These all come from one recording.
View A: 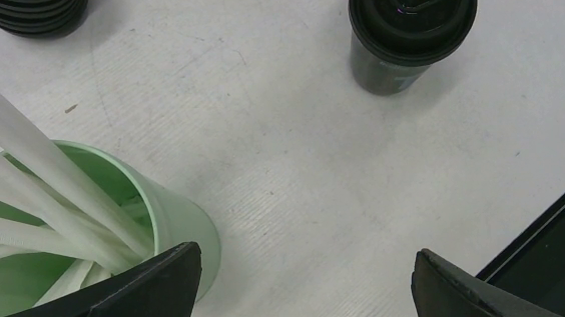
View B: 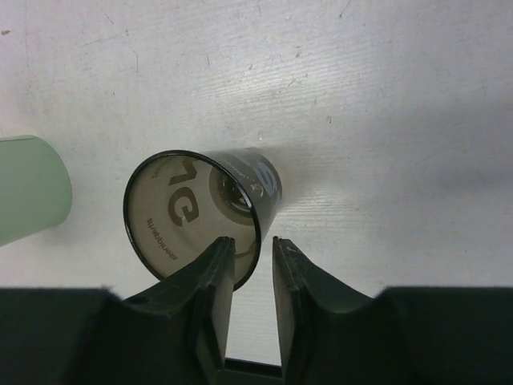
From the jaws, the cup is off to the left as seen in the photo.
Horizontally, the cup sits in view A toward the right.
